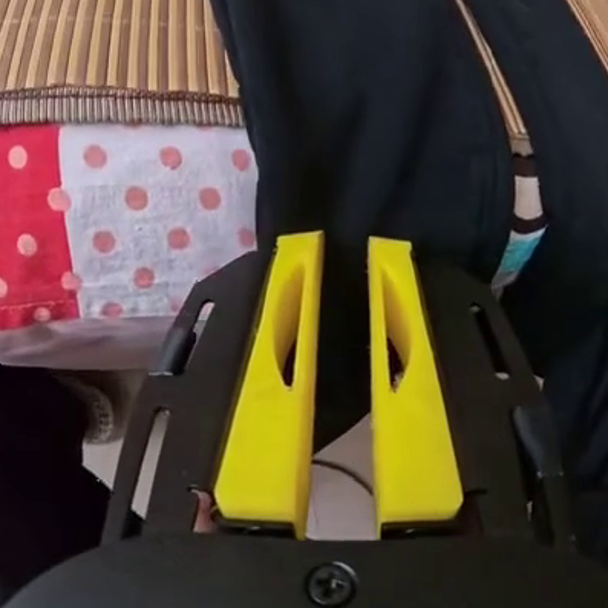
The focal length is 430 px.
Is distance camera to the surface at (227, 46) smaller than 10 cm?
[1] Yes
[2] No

2

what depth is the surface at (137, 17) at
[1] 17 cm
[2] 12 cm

1

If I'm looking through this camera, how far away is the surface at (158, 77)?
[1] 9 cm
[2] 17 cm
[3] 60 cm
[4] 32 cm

2

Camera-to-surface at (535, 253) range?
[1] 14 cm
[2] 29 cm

2

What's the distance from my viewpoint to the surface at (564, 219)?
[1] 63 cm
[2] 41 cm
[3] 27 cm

3

